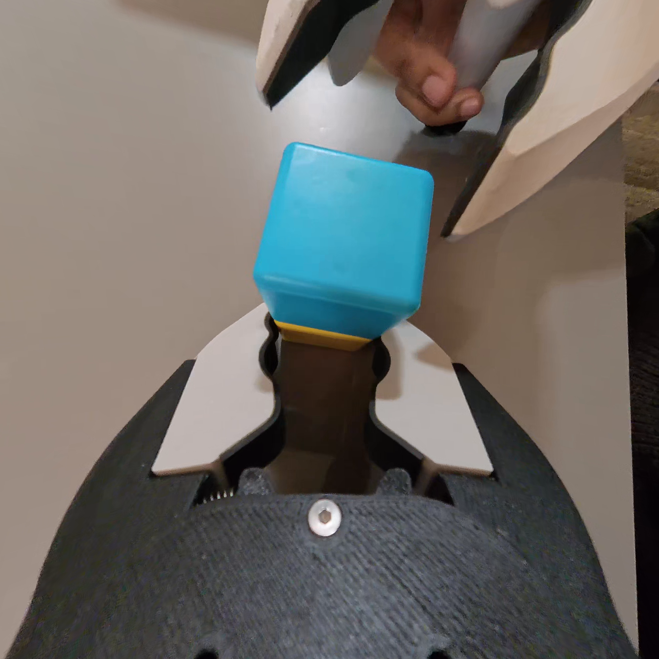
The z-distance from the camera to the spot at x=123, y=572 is 1.7 inches.
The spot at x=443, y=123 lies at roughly 6.0 inches from the camera.
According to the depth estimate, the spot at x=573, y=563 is 1.9 inches from the camera.
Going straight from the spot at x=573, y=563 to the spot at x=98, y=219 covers 8.7 inches.
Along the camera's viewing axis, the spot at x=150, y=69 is 6.8 inches out.
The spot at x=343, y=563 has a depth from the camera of 1.8 inches.
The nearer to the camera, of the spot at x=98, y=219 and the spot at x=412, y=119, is the spot at x=98, y=219.
